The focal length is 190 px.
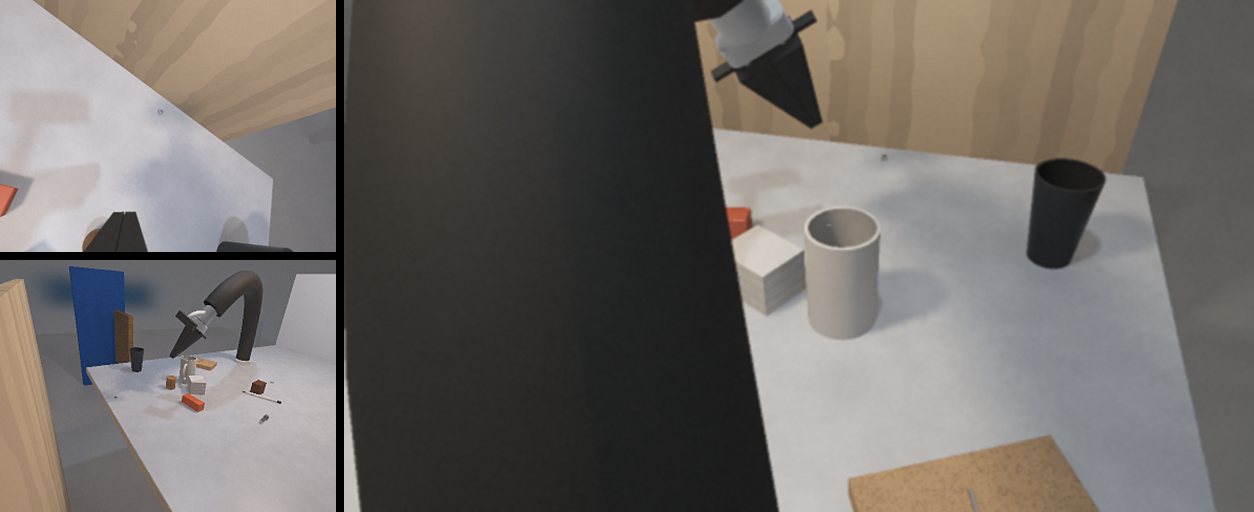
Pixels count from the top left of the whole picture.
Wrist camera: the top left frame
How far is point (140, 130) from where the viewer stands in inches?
11.94

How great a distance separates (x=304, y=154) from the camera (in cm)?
226.9

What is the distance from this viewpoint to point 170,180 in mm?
305

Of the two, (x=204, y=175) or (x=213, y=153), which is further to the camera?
(x=213, y=153)

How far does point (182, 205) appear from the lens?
11.88 inches

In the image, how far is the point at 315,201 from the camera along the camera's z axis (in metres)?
2.072

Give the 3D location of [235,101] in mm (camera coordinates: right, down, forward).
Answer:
(182, -64, 545)

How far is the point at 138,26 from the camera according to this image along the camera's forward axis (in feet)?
1.491

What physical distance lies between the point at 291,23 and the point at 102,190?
0.422 m

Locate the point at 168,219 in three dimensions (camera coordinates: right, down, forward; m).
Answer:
(-0.001, 0.146, 0.279)

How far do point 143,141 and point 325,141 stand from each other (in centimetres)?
274.4

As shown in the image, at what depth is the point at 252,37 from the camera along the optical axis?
403 millimetres

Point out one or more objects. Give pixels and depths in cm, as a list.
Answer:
- nut (161, 111): 33.8 cm

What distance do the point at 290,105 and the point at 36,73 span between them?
0.545 m

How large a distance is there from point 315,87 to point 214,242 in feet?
1.285

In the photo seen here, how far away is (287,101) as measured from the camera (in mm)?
496

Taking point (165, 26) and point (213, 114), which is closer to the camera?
point (165, 26)
